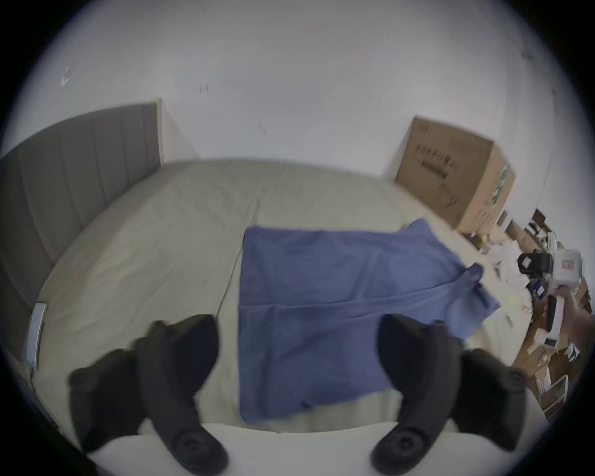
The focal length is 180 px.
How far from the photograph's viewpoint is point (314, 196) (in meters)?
0.58

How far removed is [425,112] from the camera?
2.506 feet

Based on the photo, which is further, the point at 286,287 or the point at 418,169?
the point at 418,169

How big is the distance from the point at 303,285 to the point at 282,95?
0.90 metres

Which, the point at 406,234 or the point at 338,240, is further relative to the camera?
the point at 406,234

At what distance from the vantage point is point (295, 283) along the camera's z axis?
0.29 meters

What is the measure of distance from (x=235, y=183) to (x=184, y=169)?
0.35 metres

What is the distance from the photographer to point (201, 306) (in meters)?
0.22

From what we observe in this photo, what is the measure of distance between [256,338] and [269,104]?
3.167ft

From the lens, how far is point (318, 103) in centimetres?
74.0

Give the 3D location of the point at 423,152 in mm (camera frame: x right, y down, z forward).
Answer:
(755, -516, 799)

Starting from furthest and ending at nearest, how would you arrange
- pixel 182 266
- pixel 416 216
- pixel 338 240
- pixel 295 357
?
1. pixel 416 216
2. pixel 338 240
3. pixel 182 266
4. pixel 295 357

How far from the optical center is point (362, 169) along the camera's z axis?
1.01 m

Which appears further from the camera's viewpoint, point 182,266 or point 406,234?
point 406,234

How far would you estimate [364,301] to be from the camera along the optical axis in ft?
0.90

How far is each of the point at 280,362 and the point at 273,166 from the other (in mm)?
809

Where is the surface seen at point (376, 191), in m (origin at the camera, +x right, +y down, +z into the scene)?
(0.375, -0.228, 0.768)

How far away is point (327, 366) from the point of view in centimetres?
18.4

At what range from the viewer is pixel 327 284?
0.973 ft

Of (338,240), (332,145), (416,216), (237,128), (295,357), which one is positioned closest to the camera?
(295,357)

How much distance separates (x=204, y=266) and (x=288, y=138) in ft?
2.71

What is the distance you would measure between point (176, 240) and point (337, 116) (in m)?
0.95

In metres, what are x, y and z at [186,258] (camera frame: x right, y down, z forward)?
(-0.208, 0.037, 0.285)
